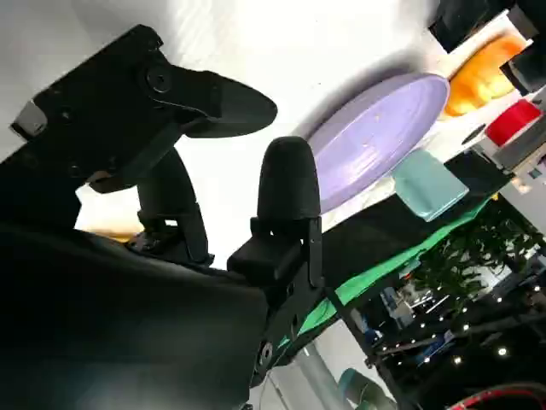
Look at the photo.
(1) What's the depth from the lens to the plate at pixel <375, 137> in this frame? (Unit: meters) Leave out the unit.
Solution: 0.36
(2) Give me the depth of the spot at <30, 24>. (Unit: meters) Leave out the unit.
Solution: 0.11
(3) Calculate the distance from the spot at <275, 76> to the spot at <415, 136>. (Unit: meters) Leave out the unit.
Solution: 0.24
